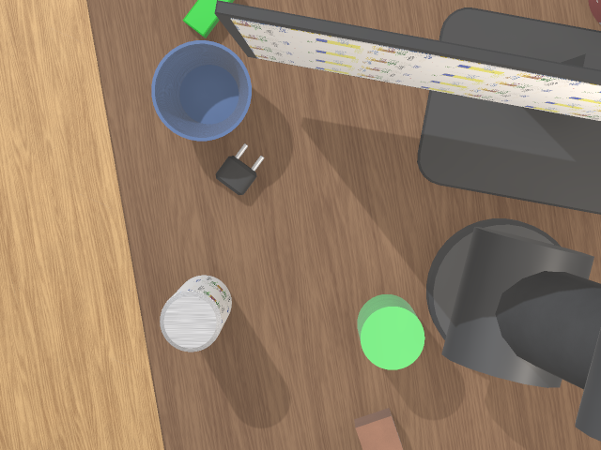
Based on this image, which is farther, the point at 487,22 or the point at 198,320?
the point at 487,22

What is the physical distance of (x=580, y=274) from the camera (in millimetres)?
1010

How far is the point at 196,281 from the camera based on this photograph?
1103 mm

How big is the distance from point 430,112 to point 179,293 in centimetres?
30.0

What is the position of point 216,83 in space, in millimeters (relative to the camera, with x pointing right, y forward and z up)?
(-80, 1147, 134)

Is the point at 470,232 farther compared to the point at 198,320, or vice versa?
the point at 470,232

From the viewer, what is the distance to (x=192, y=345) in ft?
3.386

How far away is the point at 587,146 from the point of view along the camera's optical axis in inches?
44.88

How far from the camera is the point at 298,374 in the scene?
1.168 meters

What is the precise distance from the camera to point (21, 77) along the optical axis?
2.047 m

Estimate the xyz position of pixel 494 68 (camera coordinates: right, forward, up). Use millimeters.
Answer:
(117, 726, 94)

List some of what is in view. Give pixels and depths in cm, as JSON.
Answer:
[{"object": "charger", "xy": [238, 172], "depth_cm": 113.3}, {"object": "cup", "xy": [201, 90], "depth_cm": 114.7}]

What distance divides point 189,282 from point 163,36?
0.238 metres

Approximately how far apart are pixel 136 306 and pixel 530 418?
1034mm

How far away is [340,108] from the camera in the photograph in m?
1.151

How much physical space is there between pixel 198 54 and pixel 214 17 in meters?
0.043

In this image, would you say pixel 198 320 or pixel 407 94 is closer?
pixel 198 320

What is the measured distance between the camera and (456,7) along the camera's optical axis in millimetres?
1143
